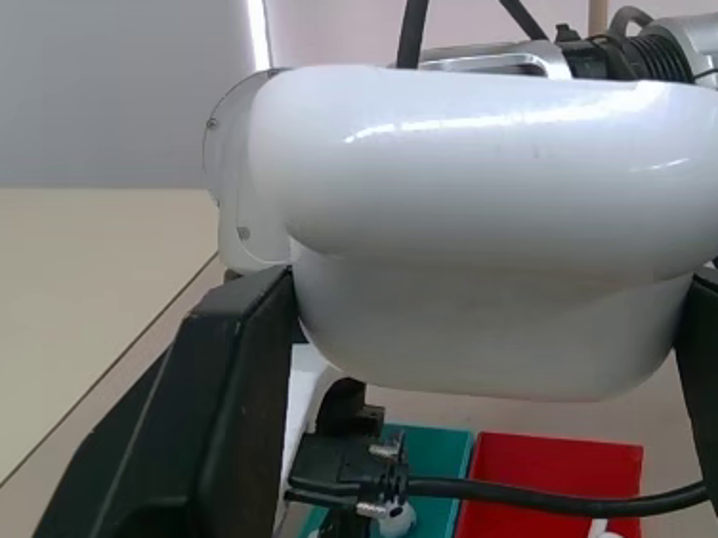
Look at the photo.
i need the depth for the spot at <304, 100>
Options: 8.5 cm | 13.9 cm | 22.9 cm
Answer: 8.5 cm
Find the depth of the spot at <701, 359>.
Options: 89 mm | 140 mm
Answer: 89 mm
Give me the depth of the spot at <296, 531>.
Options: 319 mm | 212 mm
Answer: 319 mm
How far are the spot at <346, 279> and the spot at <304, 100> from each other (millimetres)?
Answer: 24 mm.
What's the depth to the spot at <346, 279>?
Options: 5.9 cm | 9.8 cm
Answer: 9.8 cm
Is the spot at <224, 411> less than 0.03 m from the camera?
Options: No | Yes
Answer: No
